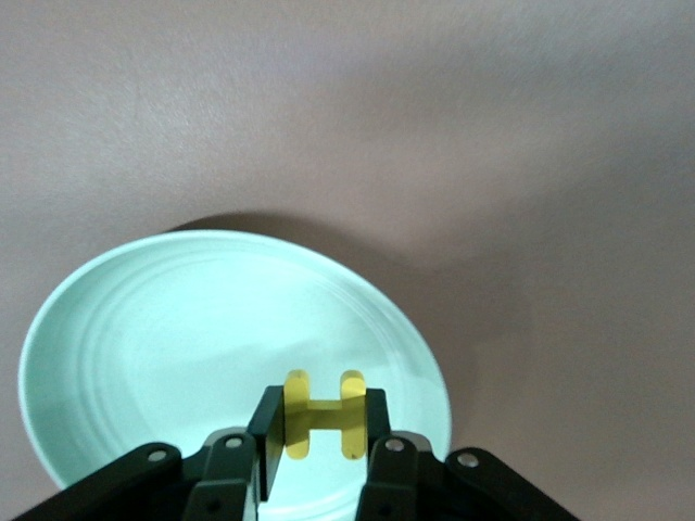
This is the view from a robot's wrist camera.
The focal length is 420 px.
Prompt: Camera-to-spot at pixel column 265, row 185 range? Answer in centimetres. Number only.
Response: 18.2

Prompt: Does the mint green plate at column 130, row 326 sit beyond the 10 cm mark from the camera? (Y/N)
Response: Y

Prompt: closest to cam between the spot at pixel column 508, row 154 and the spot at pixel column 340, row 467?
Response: spot at pixel column 508, row 154

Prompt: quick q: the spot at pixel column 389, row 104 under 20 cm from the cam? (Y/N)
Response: Y

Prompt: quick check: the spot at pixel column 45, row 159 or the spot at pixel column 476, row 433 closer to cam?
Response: spot at pixel column 45, row 159

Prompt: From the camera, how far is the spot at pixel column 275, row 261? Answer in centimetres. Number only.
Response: 18.6

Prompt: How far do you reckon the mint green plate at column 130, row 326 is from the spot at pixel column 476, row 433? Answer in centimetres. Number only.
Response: 18.8

